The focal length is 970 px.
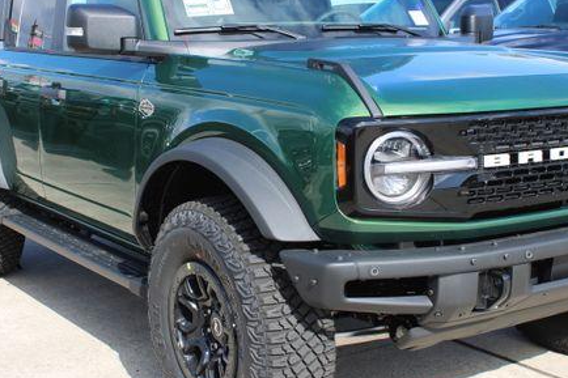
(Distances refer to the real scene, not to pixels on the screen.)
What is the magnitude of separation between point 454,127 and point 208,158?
2.74ft

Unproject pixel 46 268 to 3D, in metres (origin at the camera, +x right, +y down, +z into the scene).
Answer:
(-1.47, 0.49, 6.08)

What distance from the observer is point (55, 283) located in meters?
5.74

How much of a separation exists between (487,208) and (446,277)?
0.28 metres

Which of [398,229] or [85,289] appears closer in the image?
[398,229]

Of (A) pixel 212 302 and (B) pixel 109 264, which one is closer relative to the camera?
(A) pixel 212 302

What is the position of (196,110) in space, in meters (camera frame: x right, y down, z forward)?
(-0.32, -0.29, 3.55)

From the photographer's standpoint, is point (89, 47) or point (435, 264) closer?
point (435, 264)

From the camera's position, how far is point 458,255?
2979 mm

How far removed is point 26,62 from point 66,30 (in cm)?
38

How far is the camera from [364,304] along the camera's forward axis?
293 cm

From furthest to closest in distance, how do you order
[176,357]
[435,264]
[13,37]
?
[13,37]
[176,357]
[435,264]

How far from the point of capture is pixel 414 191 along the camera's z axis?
2.99 metres

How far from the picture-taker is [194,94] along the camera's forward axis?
360 centimetres

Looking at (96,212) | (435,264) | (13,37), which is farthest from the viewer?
(13,37)

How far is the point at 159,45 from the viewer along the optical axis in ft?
12.8

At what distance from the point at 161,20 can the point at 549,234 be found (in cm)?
179

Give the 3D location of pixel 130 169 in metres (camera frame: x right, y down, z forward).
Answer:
(-0.62, -0.08, 3.96)

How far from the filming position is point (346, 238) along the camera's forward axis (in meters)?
3.00

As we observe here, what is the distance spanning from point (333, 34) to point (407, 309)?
1627 mm

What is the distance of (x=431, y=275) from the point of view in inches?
116

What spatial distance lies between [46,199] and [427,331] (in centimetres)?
247

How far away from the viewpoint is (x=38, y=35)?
16.5 feet
